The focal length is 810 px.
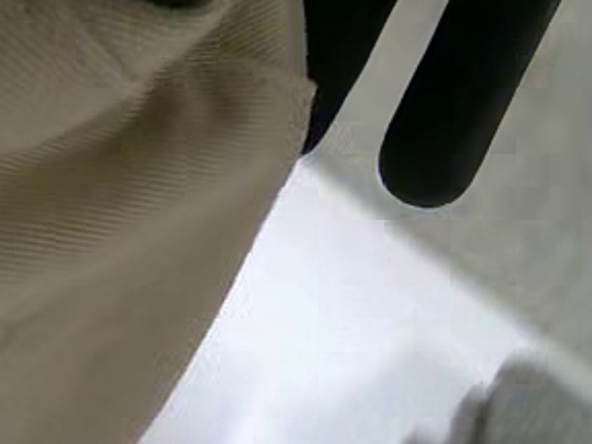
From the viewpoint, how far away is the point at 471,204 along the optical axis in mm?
673

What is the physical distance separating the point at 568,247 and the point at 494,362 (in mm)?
143

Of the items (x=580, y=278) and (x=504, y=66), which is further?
(x=580, y=278)

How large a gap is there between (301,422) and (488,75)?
264 millimetres

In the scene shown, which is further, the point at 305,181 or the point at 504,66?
the point at 305,181

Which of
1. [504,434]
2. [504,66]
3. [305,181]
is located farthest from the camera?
[305,181]

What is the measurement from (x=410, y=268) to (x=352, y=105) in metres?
0.140

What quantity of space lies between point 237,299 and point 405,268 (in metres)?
0.235

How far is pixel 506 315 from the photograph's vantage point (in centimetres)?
68.2

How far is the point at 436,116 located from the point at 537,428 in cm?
28.0

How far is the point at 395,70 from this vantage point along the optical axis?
0.650 m

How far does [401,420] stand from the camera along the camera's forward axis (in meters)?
0.422

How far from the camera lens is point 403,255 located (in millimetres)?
640

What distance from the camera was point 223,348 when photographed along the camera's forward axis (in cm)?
36.8

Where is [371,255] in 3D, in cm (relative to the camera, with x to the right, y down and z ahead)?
(5.1, 2.3, 59.1)

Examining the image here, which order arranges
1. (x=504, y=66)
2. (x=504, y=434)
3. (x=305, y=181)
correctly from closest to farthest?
(x=504, y=66) < (x=504, y=434) < (x=305, y=181)

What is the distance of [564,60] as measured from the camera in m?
0.625

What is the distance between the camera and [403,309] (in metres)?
0.548

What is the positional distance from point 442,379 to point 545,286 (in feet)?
0.723

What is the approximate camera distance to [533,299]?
0.684 m

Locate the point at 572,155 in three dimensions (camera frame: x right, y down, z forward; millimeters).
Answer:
(207, -52, 645)

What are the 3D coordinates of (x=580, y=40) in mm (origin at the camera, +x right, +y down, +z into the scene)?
(206, -134, 619)
